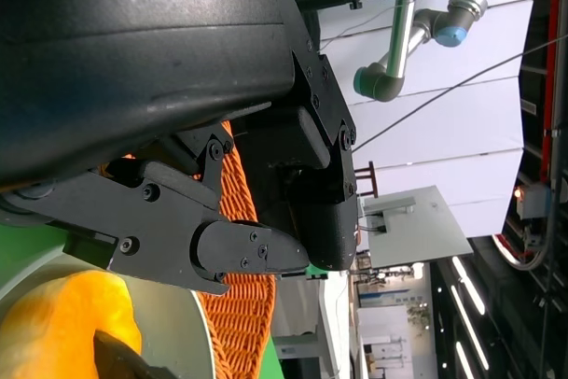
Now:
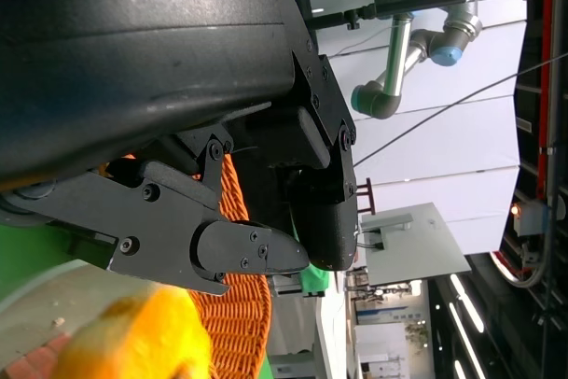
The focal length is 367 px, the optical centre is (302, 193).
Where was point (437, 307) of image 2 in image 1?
[439, 290]
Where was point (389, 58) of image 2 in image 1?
[392, 39]
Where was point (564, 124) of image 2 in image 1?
out of view
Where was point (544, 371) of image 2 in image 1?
[544, 351]
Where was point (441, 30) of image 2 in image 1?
[445, 9]
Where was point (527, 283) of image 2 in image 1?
[529, 266]
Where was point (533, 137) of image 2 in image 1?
[538, 119]
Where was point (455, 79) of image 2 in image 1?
[459, 60]
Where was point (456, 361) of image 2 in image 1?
[457, 342]
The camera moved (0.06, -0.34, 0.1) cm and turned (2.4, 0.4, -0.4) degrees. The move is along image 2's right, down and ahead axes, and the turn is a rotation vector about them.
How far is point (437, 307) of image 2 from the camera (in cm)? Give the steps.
Same point in image 1: (439, 290)
Lens distortion: small
Without the rotation = (439, 290) rotated by (-2.4, -0.4, 0.4) degrees = (437, 307)
Parallax in x = 437 − 437 = 0 px, too small to triangulate
Depth by eye ≈ 521.2 cm
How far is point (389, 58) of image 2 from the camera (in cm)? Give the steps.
Same point in image 1: (392, 39)
Lens distortion: small
Without the rotation = (392, 39) rotated by (-2.4, -0.4, 0.4) degrees = (389, 58)
Parallax in x = 389 − 389 = 0 px, too small to triangulate
Depth by eye ≈ 130.7 cm
